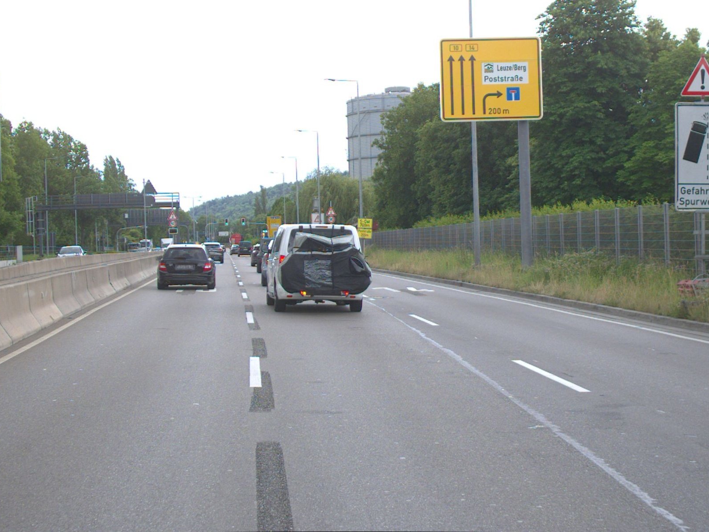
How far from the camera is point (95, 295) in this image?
3300cm

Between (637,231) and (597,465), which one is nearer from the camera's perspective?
(597,465)

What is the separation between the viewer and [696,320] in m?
25.9

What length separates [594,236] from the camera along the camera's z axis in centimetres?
4402

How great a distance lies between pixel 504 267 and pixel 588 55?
26.1 m

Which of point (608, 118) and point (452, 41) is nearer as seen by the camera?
point (452, 41)

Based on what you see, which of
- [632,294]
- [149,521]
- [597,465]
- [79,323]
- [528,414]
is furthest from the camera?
[632,294]

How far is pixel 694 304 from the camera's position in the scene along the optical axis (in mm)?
26294

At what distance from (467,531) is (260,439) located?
384cm

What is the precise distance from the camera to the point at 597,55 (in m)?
74.3

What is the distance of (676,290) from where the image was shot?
30904 mm

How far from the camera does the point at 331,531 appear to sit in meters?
8.02

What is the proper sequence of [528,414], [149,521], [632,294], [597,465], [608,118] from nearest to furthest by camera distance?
1. [149,521]
2. [597,465]
3. [528,414]
4. [632,294]
5. [608,118]

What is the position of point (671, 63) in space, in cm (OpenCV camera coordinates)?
(1446, -915, 6918)

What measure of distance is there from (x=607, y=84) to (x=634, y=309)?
44.8 meters

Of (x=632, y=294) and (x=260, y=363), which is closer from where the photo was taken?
(x=260, y=363)

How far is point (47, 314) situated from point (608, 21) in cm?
5326

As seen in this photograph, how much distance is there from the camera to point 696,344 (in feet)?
71.6

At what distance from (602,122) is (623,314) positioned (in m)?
44.2

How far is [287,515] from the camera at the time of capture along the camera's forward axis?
8565 millimetres

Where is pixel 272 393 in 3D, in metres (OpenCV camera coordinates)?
(-0.81, 1.26, 15.07)

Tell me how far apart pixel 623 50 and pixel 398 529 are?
68.6 m

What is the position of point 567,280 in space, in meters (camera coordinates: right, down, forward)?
(5.38, 0.36, 38.31)
